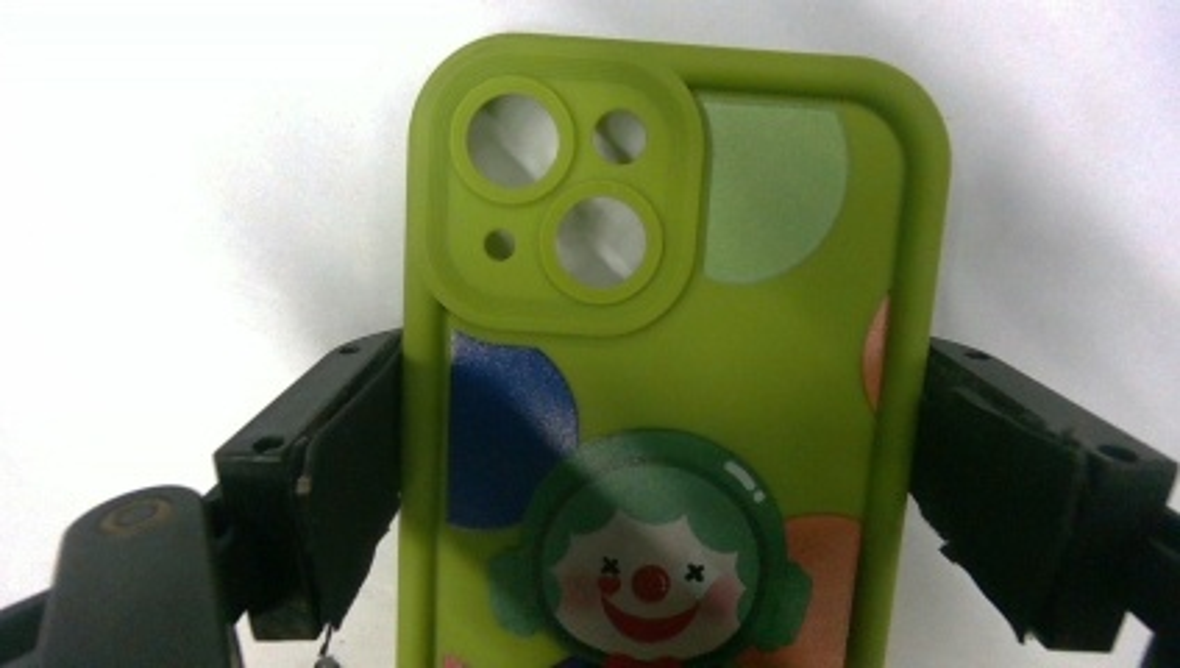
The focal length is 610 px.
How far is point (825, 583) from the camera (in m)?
0.084
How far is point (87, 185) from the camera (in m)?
0.097
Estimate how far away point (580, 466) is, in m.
0.090
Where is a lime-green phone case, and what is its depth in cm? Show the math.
Position in the image: (669, 377)
Endpoints: (405, 349), (926, 359)
Apparent span = sqrt((926 - 405)^2 + (359 - 349)^2) = 521 px
True span ≈ 6.9 cm
Distance from the camera = focal length * true span / apparent span = 610 * 6.9 / 521 = 8.1 cm
